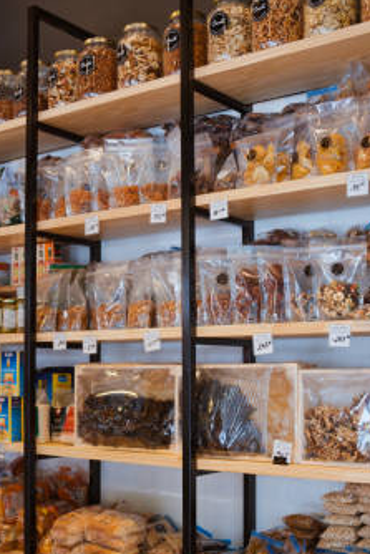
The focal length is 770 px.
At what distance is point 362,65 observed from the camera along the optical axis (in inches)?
96.0

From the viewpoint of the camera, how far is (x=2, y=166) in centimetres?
345

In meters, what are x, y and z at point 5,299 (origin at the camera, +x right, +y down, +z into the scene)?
(-0.75, 0.09, 3.19)

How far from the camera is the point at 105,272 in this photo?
289 centimetres

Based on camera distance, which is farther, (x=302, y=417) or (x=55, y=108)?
(x=55, y=108)

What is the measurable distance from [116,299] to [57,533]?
2.95 ft

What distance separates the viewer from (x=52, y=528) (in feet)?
9.45

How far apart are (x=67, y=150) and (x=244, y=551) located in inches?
74.5

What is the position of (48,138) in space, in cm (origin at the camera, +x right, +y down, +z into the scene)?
(-59, -59, 333)

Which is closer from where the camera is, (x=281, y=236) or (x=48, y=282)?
(x=281, y=236)

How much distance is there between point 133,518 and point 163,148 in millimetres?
1368

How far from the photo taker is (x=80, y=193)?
9.59 feet

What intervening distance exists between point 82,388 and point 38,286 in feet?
1.55

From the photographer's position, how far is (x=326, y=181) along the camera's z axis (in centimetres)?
228

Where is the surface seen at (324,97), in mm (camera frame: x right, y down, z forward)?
(437, -564, 2468)

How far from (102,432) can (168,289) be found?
57 centimetres

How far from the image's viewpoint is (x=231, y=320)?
2493mm

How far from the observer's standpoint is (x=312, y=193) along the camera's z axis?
2.40 meters

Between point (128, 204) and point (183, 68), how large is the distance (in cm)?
54

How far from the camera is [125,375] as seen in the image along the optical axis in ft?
9.05

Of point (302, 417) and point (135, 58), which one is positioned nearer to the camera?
point (302, 417)
